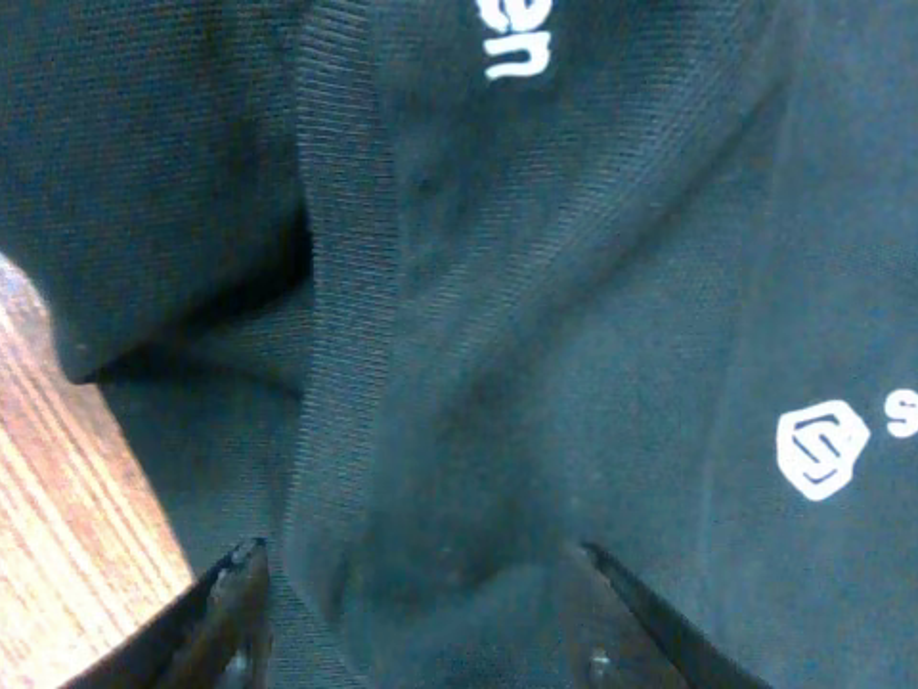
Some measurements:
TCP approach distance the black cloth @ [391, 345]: 1.3 centimeters
